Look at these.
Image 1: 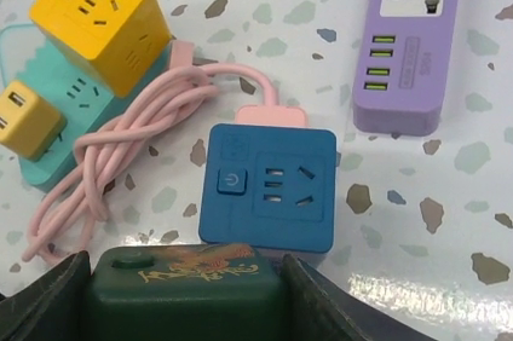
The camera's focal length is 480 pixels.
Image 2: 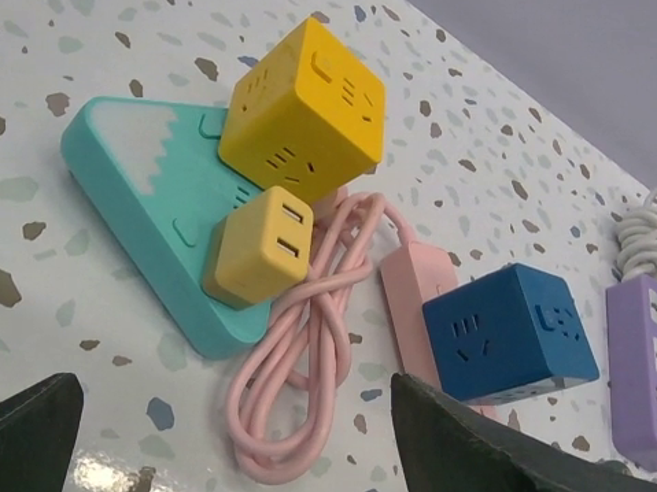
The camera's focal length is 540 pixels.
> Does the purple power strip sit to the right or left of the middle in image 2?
right
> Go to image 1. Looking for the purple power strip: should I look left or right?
right
